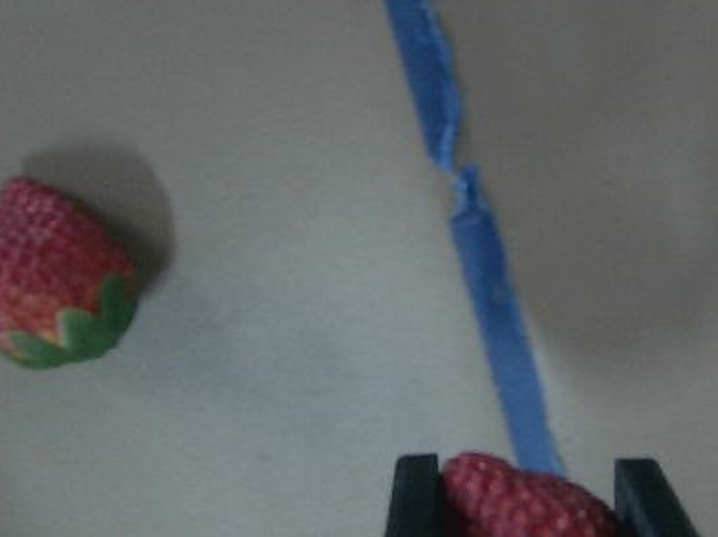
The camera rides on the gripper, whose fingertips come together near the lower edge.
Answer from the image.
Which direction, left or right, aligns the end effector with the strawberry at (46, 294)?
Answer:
Easy: left.
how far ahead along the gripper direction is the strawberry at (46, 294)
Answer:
Roughly 0.7 centimetres ahead of the tips.
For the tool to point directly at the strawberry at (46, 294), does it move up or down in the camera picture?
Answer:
Up, in its own frame.
